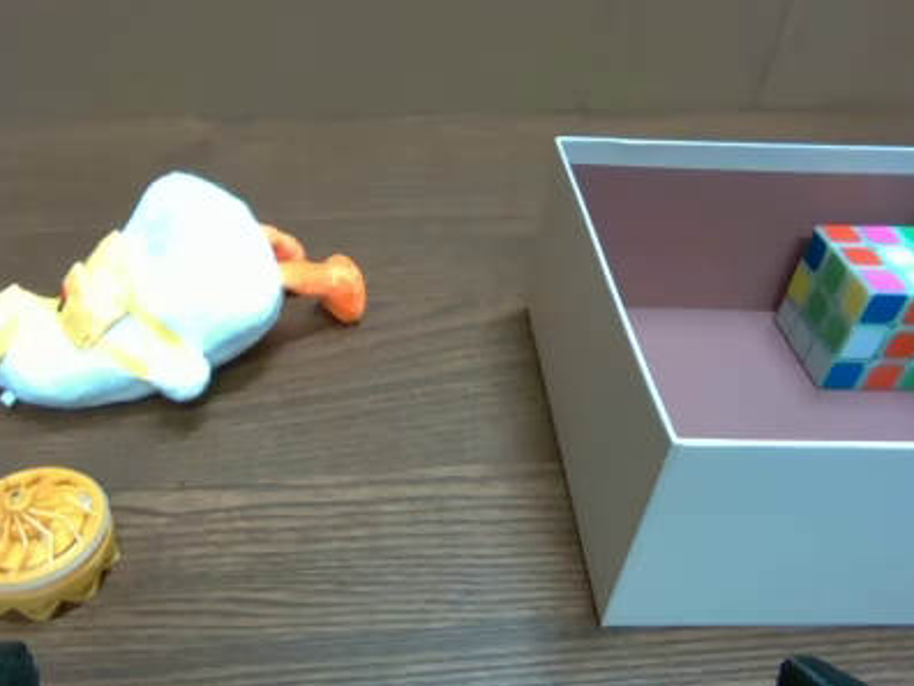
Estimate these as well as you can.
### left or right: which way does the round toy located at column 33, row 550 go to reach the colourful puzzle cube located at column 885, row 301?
Right.

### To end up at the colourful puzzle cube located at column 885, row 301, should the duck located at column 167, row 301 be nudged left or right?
Right.

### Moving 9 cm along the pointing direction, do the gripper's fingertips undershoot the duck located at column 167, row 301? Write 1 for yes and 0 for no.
1

